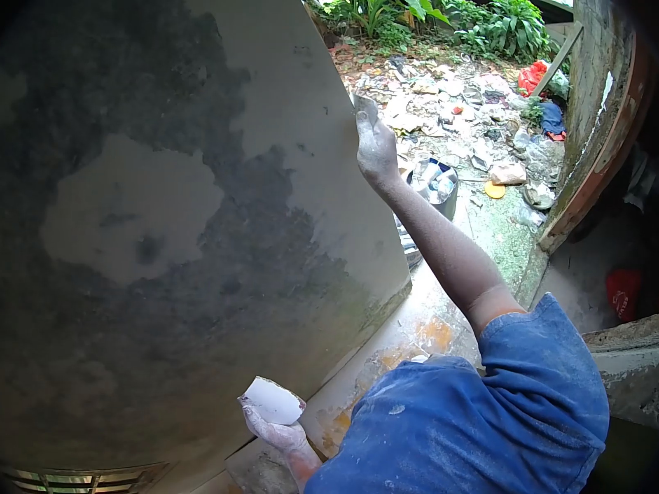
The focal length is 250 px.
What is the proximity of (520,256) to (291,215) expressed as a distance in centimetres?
155.4

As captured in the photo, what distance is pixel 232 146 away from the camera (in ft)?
0.858

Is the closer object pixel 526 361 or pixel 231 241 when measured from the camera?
pixel 526 361

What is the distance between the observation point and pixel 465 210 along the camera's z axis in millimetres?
1527

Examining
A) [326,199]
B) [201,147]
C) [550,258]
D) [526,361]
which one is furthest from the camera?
[550,258]

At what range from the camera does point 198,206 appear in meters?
0.273

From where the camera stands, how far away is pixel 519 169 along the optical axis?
56.06 inches

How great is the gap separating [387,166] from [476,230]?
143.3 cm

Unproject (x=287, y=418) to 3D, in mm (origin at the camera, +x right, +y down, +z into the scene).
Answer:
(-66, 278, 339)

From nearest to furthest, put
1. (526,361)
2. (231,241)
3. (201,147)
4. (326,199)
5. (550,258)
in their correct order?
1. (526,361)
2. (201,147)
3. (231,241)
4. (326,199)
5. (550,258)

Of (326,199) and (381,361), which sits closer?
(326,199)

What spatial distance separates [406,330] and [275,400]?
3.983ft

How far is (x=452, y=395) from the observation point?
21.0cm

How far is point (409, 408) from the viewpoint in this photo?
0.248 m

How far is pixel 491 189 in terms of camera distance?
59.67 inches

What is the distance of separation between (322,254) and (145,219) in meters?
0.359

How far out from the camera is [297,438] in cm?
32.2

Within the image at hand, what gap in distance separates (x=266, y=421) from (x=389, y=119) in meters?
2.313

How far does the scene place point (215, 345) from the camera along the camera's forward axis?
0.438 metres

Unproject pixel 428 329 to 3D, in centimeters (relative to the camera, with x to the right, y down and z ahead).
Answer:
(58.3, 47.3, 134.1)

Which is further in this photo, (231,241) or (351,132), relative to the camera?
(351,132)

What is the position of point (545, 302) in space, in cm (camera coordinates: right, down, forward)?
(23.9, 5.6, 19.7)

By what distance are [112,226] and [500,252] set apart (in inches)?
68.82
